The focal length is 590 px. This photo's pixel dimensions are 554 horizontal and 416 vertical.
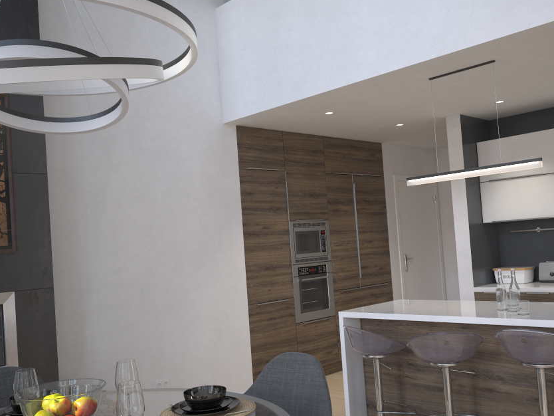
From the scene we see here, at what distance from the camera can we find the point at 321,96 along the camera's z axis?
4.59 metres

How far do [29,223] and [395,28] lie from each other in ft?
8.89

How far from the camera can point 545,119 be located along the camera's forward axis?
18.4 feet

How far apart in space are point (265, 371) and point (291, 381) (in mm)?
166

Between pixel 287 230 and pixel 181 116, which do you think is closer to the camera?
pixel 181 116

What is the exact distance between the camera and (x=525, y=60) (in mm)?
3975

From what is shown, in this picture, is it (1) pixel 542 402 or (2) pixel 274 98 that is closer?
(1) pixel 542 402

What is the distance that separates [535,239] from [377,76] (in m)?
2.68

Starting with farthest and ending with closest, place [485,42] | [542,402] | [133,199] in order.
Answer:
[133,199], [485,42], [542,402]

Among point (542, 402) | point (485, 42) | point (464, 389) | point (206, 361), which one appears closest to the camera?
point (542, 402)

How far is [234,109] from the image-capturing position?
17.1 feet

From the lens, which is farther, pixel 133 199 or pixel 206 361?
pixel 206 361

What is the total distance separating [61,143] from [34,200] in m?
0.64

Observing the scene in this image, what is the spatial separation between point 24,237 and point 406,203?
15.6 ft

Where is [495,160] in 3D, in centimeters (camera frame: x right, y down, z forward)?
(211, -46, 565)

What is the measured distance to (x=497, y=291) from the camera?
149 inches

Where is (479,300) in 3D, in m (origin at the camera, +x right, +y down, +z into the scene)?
(1.90, 0.86, 5.46)

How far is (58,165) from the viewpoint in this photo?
4.24 metres

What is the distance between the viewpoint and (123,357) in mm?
4438

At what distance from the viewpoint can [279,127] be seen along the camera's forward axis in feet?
18.6

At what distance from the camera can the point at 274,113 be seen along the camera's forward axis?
16.7 feet

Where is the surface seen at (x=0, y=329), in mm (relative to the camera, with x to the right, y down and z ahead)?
(-1665, 732, 3567)

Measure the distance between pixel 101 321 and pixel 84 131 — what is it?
2490 mm
